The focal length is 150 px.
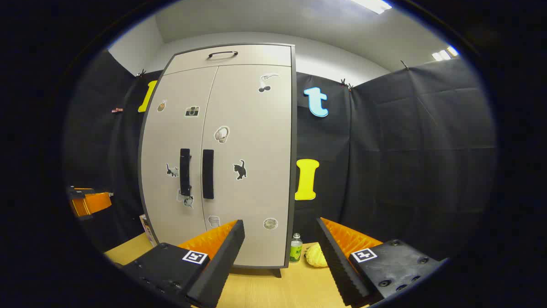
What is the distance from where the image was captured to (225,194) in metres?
0.38

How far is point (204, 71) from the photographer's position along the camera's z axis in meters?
0.39

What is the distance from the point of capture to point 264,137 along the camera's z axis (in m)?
0.40

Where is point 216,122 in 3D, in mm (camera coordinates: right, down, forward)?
(-162, -100, 385)

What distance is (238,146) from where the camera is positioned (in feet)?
1.27

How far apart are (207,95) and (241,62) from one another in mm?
177

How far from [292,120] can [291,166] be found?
0.481ft

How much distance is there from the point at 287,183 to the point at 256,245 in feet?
0.86

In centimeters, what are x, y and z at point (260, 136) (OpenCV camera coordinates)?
(-3.5, -5.4, 39.4)

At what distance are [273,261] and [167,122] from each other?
64.0 centimetres

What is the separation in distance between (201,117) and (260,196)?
30.9 centimetres

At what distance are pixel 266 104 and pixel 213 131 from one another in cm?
17.4

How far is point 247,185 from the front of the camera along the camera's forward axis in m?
0.39

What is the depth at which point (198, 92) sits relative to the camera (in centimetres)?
38.4

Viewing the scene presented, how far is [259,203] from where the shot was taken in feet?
1.28

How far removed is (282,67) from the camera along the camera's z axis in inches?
16.00

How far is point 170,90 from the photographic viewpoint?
375mm

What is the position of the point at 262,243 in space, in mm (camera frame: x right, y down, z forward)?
(-39, 322, 387)
